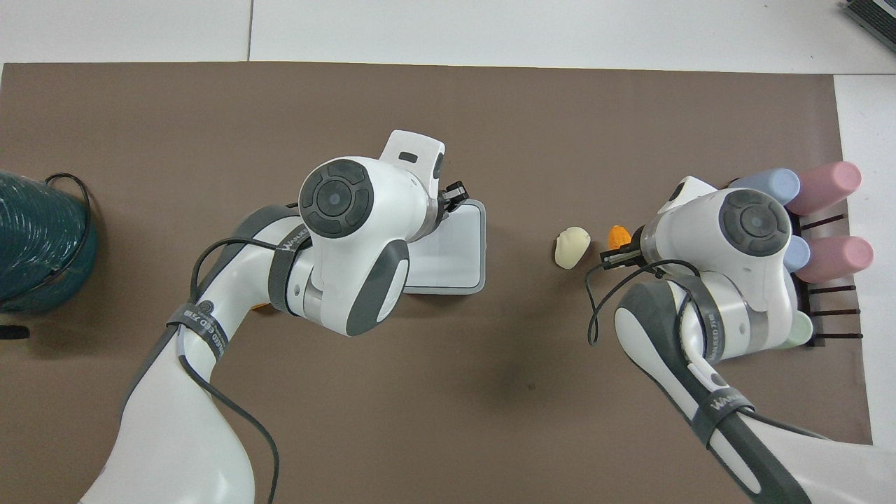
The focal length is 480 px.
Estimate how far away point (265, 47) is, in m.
0.93
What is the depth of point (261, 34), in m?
0.94
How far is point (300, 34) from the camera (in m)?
0.94
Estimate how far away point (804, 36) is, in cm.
94.9
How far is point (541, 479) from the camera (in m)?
0.83
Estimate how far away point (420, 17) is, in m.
0.94
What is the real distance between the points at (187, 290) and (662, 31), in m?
1.03
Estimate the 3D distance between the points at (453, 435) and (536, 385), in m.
0.17
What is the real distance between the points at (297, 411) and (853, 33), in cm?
128.9
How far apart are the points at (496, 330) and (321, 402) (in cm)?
33.4
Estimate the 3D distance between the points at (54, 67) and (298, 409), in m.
0.81
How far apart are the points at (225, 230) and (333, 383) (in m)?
0.34
